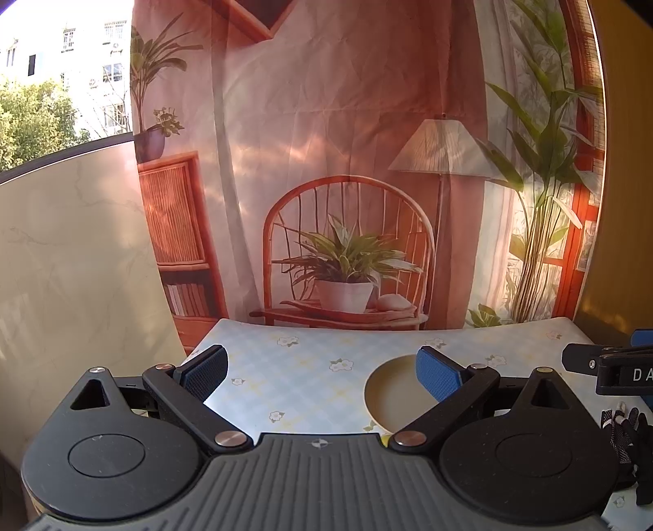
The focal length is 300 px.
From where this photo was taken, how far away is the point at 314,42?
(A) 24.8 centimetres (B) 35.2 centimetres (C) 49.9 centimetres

C

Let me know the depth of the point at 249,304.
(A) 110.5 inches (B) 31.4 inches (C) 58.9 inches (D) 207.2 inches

B

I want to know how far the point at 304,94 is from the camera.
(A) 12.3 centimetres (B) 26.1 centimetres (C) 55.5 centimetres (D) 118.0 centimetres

C

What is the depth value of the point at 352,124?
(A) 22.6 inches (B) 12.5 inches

A

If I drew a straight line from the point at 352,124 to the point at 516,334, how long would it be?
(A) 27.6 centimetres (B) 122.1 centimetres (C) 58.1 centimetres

C

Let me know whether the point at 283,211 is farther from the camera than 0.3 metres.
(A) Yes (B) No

A

